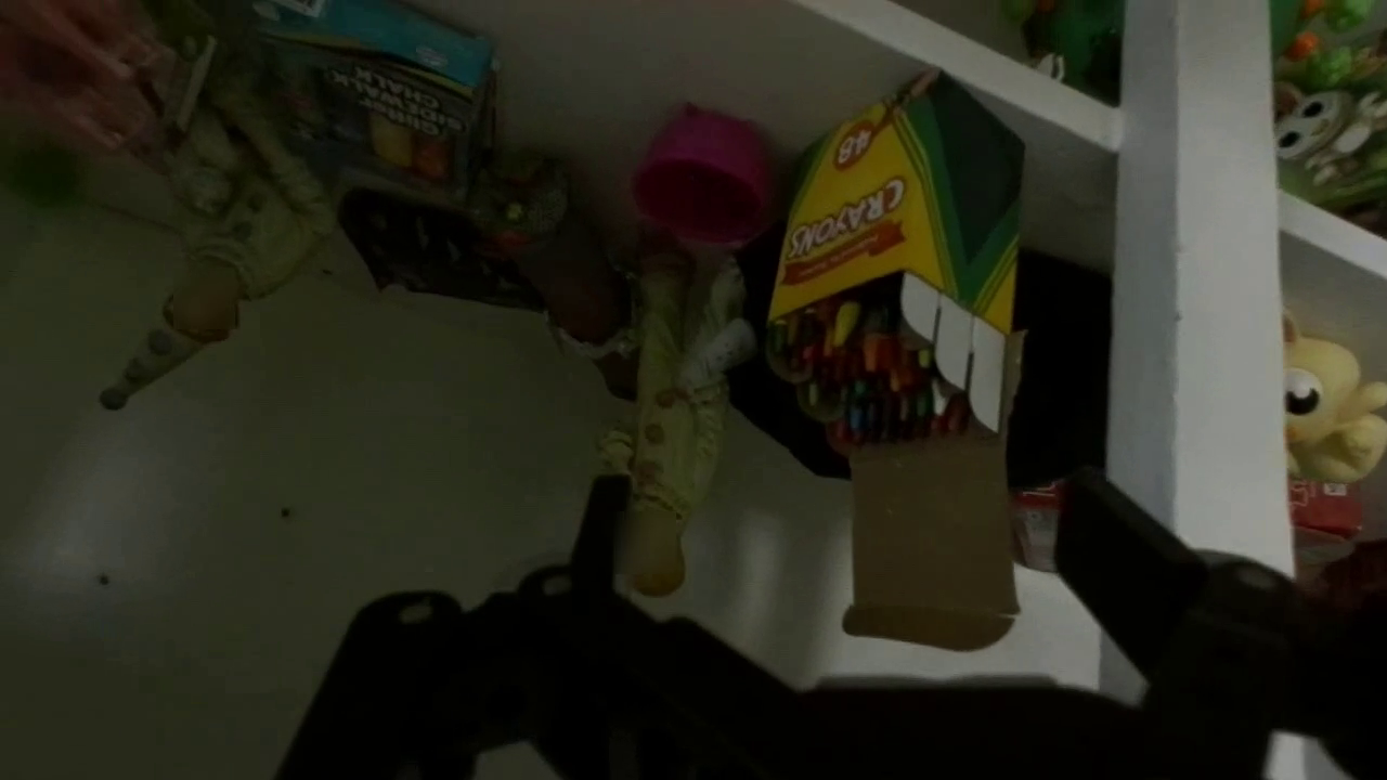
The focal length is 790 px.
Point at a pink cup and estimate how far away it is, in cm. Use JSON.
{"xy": [700, 185], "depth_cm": 35.2}
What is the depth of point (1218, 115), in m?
0.283
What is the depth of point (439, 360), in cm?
59.1
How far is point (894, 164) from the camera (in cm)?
28.3
